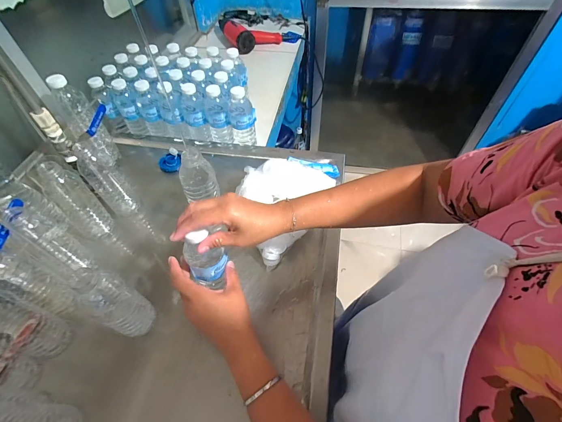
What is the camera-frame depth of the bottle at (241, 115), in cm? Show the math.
Opposite edges: (241, 86), (243, 145)
True span parallel to the image plane ~ 14.1 cm
Span in pixels = sqrt((243 - 241)**2 + (145 - 86)**2) = 59 px
Focal length ~ 290 px
Distance from the camera = focal length * true span / span in pixels = 290 * 14.1 / 59 = 69.3 cm
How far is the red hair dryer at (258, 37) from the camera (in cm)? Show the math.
Opposite edges: (219, 22), (301, 39)
True span parallel to the image plane ~ 33.1 cm
Span in pixels = sqrt((301 - 219)**2 + (39 - 22)**2) = 84 px
Distance from the camera = focal length * true span / span in pixels = 290 * 33.1 / 84 = 114.3 cm
